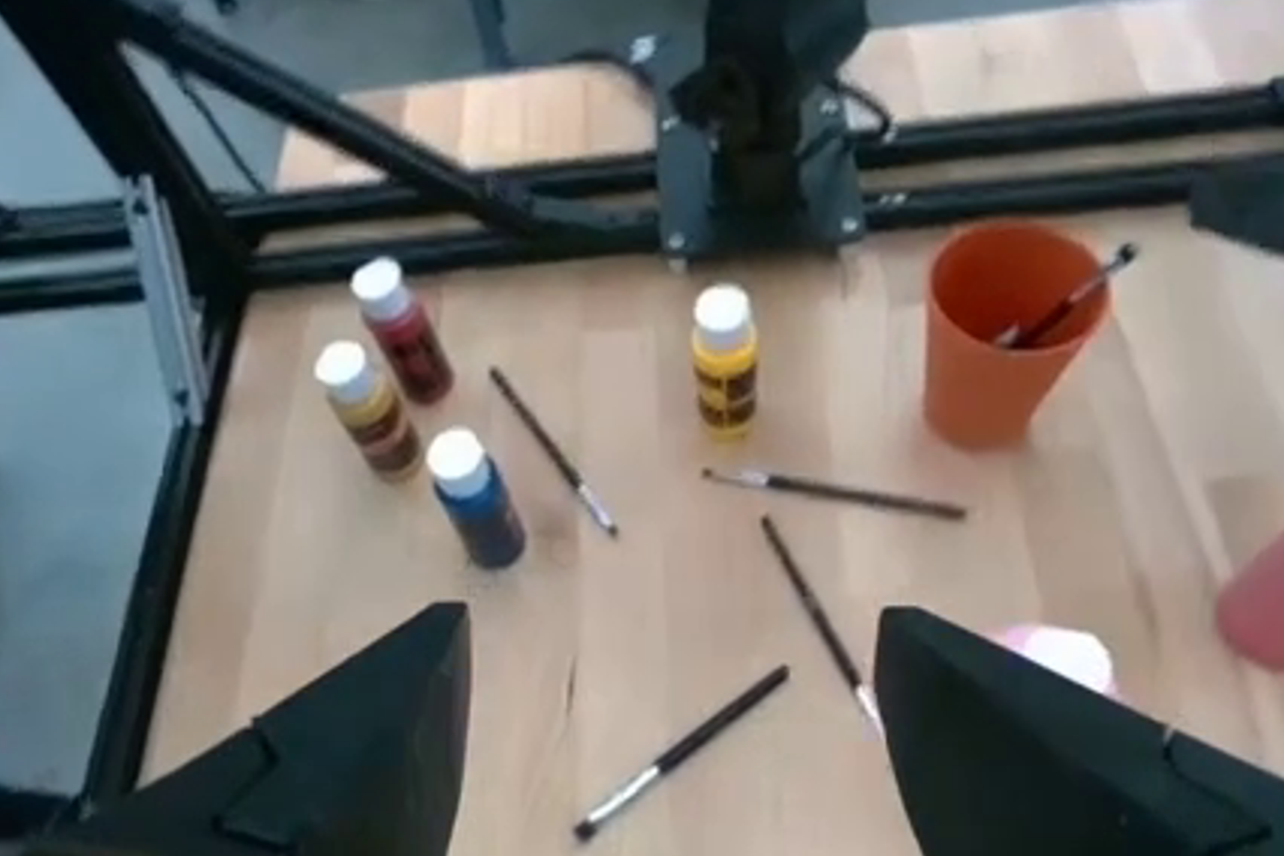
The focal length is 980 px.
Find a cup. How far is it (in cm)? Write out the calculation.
Location: (1008, 266)
Edges: (1009, 444), (1022, 224)
Size in pixels = √((1022 − 1009)² + (444 − 224)²) = 220 px
Physical size ≈ 11.4 cm
Distance from the camera = focal length × physical size / size in pixels = 980 × 11.4 / 220 = 50.8 cm
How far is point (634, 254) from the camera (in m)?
0.640
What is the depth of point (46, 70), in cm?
51.7
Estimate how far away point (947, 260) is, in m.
0.477
